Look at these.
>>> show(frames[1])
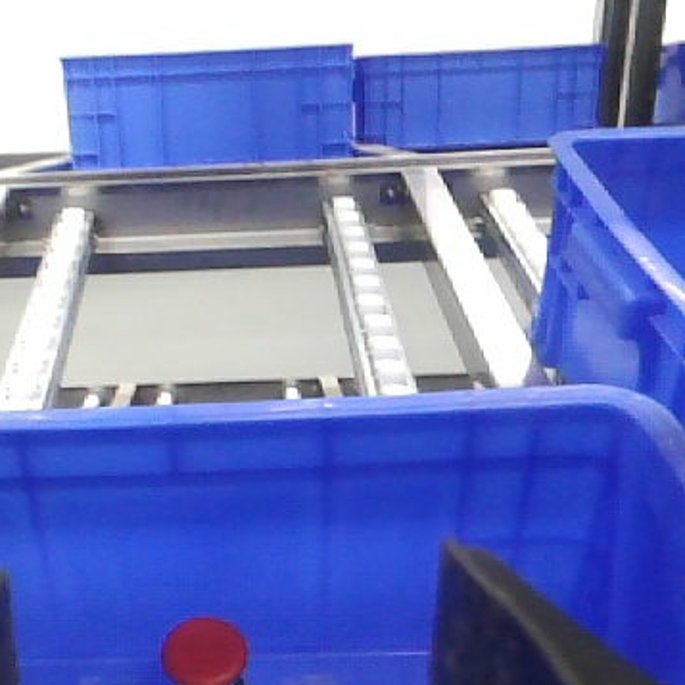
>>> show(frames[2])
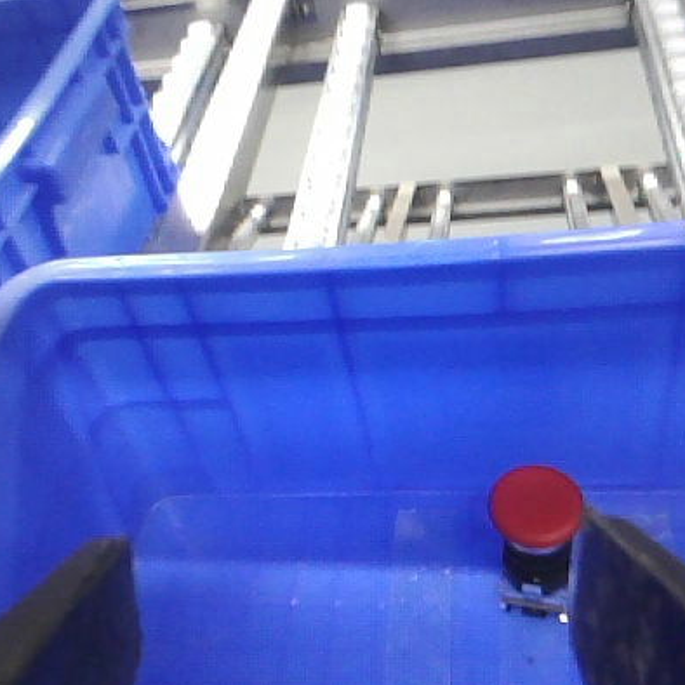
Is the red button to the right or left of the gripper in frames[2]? Right
